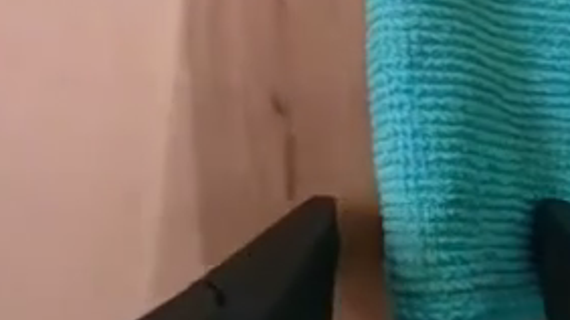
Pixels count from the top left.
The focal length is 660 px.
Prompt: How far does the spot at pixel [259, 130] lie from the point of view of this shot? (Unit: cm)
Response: It's about 11.3 centimeters away.

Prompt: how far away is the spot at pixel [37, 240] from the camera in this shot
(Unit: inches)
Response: Roughly 4.7 inches from the viewpoint.

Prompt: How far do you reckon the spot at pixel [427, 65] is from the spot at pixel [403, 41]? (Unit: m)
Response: My estimate is 0.005 meters.

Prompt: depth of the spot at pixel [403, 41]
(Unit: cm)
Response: 9.8 centimeters or so.

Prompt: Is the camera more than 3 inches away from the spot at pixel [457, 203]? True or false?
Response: True

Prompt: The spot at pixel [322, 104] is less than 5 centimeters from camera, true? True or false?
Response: False

